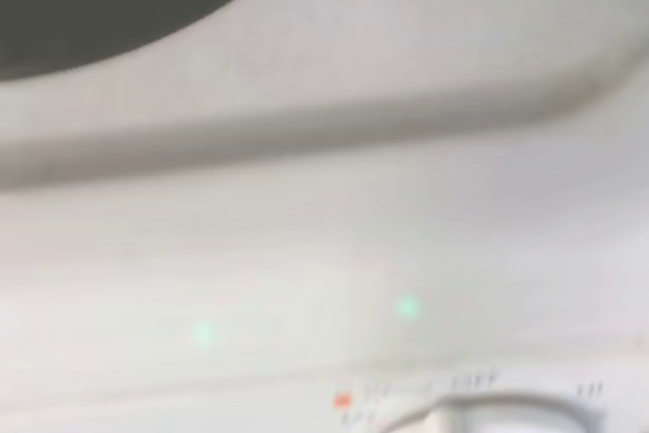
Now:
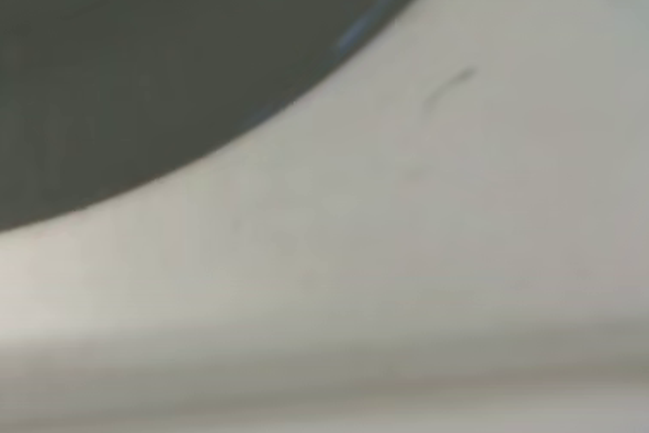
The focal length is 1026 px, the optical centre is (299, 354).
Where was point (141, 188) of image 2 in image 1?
[169, 37]
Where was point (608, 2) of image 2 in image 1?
out of view
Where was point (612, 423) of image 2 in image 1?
[445, 158]
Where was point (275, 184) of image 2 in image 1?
[250, 33]
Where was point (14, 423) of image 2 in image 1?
[95, 173]
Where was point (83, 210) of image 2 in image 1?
[134, 51]
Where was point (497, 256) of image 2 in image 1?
[386, 74]
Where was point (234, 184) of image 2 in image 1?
[225, 33]
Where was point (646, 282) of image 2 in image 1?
[478, 88]
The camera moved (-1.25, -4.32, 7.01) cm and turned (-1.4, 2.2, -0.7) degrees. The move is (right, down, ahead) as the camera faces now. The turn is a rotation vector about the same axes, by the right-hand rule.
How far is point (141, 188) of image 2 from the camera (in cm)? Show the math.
Match in image 1: (169, 37)
Lens distortion: small
With the camera's turn undone = (169, 37) rotated by (1.4, -2.2, 0.7) degrees = (132, 6)
Shift in y = 6 − 188 = -182 px
Pixels from centre = 6 − 354 = -348 px
Depth = (focal length × move down − pixels from centre × move ahead) / shift = (1026 × (-4.32) − (-348) × 7.01) / (-182) = (-4432.32 − (-2439.48)) / (-182) = -1992.84 / (-182) = 10.9 cm
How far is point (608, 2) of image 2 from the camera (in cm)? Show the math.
Match in image 1: out of view, so can't triangulate
Depth by eye ≈ 11.3 cm
